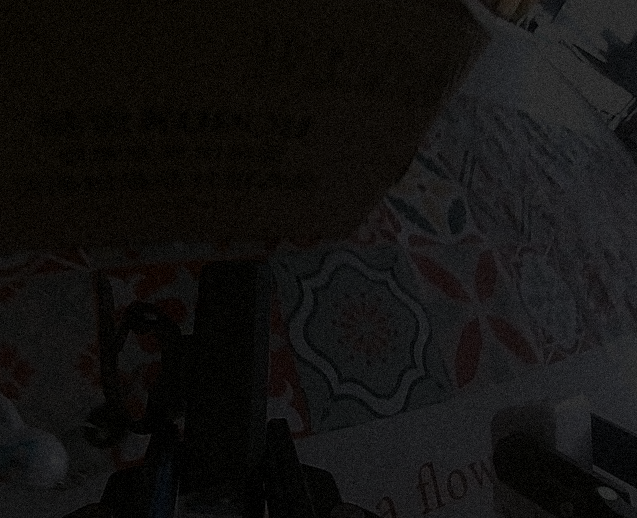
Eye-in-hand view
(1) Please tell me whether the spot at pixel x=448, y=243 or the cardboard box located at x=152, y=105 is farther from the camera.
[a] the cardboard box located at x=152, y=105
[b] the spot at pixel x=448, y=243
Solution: b
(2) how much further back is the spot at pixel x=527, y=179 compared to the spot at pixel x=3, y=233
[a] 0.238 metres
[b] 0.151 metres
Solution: a
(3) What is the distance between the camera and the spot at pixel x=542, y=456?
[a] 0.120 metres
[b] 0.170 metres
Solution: a
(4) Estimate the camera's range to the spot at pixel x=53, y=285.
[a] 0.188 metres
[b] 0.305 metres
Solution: a
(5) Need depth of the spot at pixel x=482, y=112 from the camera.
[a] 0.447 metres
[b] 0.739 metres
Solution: a
